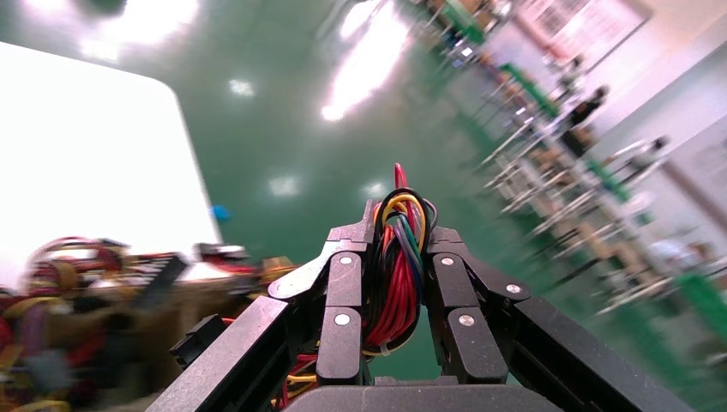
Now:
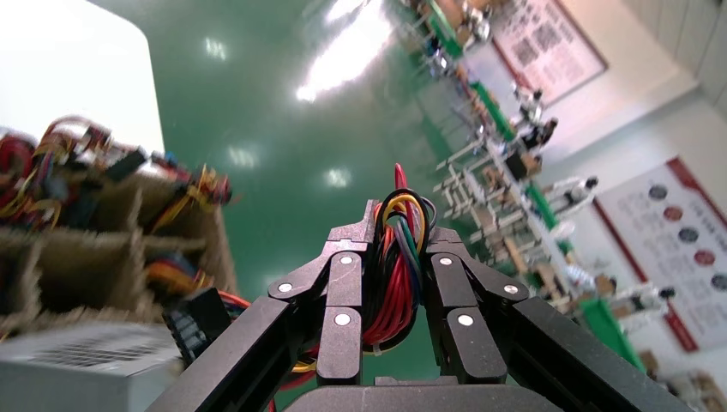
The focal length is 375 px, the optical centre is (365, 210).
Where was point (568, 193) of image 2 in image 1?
[631, 161]
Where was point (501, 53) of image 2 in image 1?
[526, 28]
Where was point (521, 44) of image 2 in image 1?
[545, 13]
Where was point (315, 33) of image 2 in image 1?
[334, 50]
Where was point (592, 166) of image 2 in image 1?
[654, 126]
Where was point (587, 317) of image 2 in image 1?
[683, 295]
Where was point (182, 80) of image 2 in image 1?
[213, 126]
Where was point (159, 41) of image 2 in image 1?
[187, 93]
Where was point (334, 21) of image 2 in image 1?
[350, 34]
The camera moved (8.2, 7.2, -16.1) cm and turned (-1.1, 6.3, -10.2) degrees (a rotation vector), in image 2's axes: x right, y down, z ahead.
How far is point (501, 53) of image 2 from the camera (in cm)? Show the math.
Match in image 1: (526, 28)
Lens distortion: small
With the camera's turn undone = (526, 28) rotated by (1.1, -6.3, 10.2) degrees = (509, 54)
Shift in x = 509 - 501 = 8 px, too small to triangulate
Estimated depth ~ 613.2 cm
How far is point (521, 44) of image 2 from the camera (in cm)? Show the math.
Match in image 1: (545, 13)
Lens distortion: small
With the camera's turn undone = (545, 13) rotated by (1.1, -6.3, 10.2) degrees = (529, 44)
Shift in x = 529 - 521 = 8 px, too small to triangulate
Estimated depth ~ 597.9 cm
